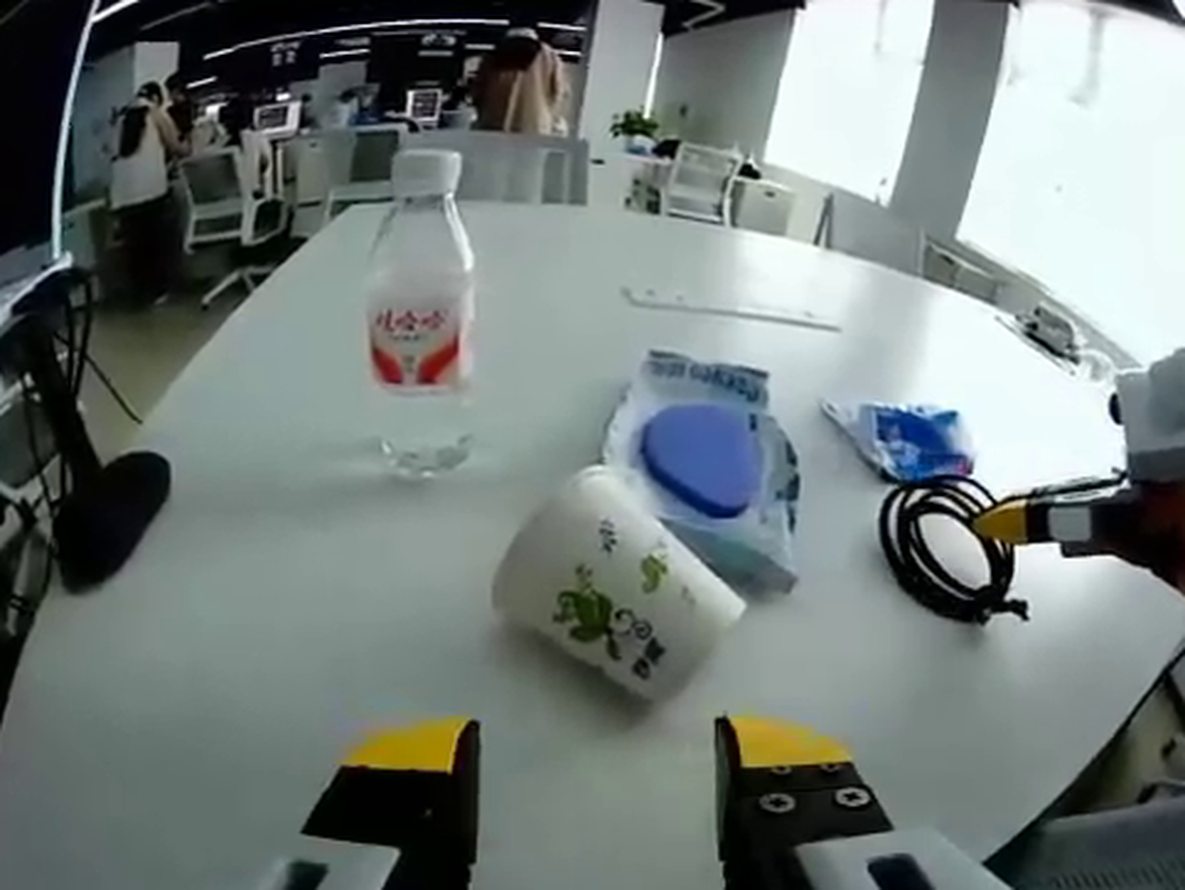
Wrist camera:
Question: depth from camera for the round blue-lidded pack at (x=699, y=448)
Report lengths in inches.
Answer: 12.5

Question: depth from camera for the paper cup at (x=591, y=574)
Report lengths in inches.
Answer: 7.1

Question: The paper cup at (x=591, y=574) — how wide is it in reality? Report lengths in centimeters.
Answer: 7.9

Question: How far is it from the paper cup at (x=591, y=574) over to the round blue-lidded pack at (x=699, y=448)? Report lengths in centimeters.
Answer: 16.2

